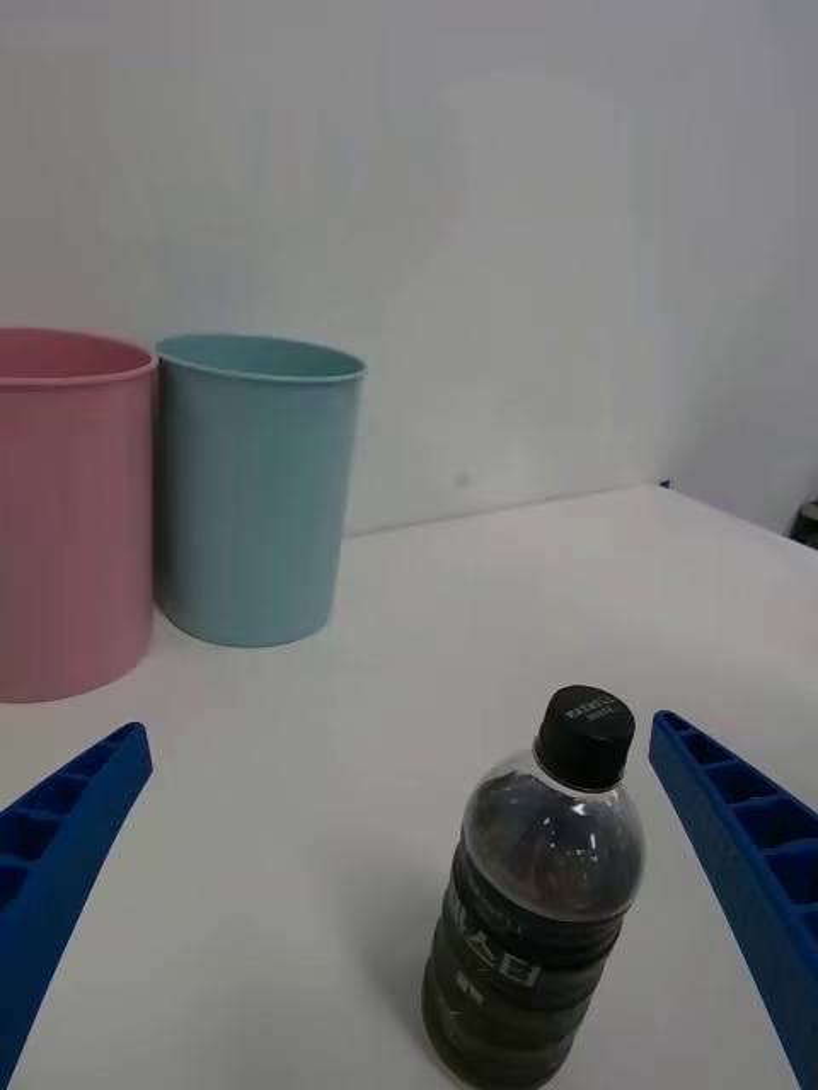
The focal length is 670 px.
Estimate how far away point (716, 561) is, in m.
0.838
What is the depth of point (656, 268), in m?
0.847
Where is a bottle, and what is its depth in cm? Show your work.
Location: (535, 903)
Edges: (452, 866), (627, 911)
Size in the image = sqrt((627 - 452)^2 + (911 - 866)^2) = 181 px
Physical size ≈ 6.6 cm
Depth = focal length * physical size / size in the image = 670 * 6.6 / 181 = 24.4 cm
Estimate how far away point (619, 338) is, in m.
0.863
